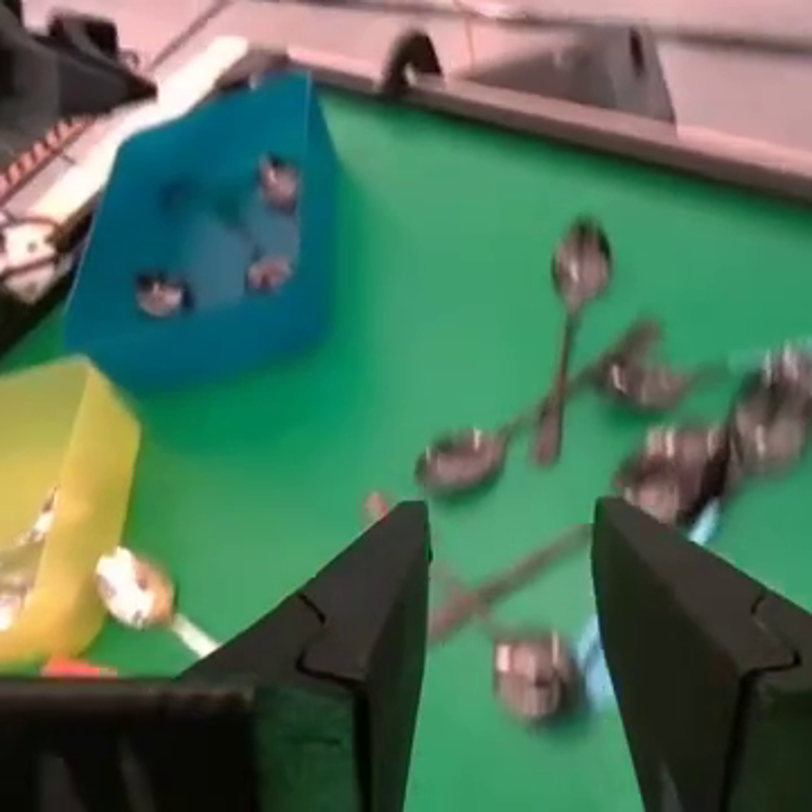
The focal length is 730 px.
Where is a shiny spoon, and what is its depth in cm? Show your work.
Position in the image: (136, 587)
Edges: (134, 627), (174, 588)
Size in pixels = √((174 − 134)² + (627 − 588)²) = 56 px
Physical size ≈ 3.3 cm
Depth = focal length × physical size / size in pixels = 730 × 3.3 / 56 = 43.0 cm
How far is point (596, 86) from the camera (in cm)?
101.4
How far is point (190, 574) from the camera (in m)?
0.453
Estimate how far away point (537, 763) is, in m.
0.334
